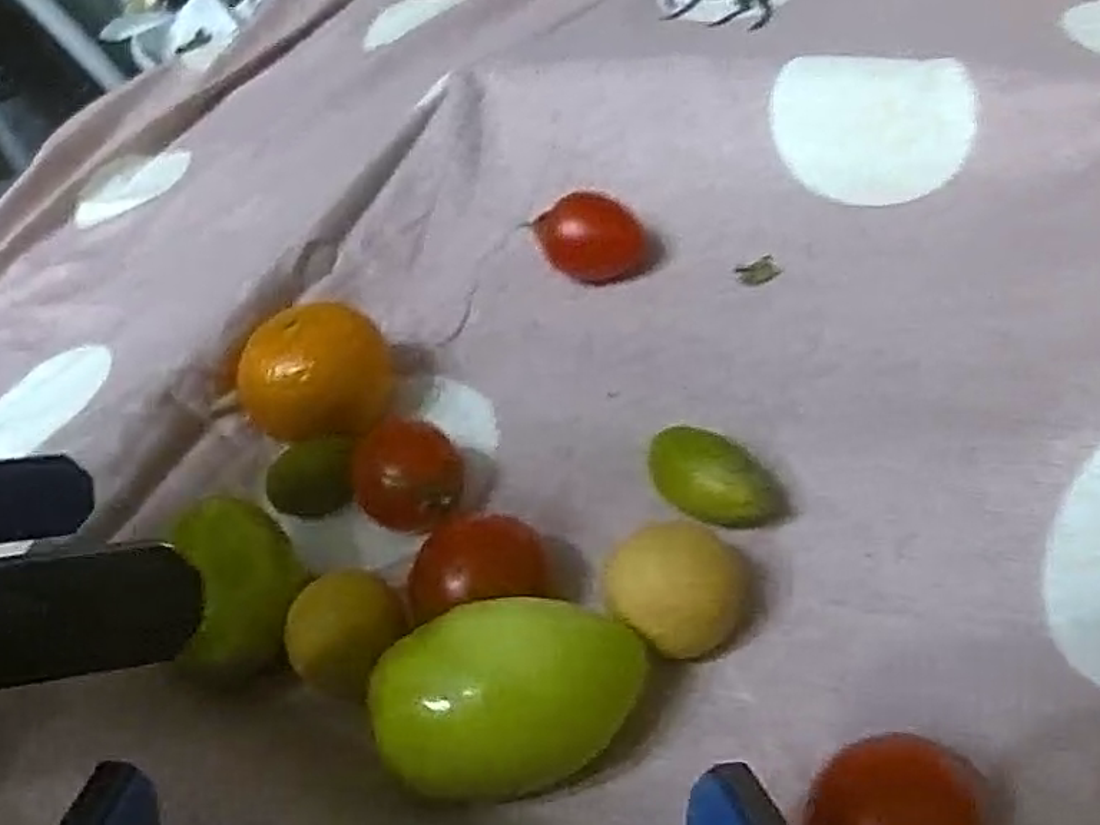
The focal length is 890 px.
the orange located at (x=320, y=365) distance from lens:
23 cm
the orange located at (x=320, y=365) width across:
4 cm
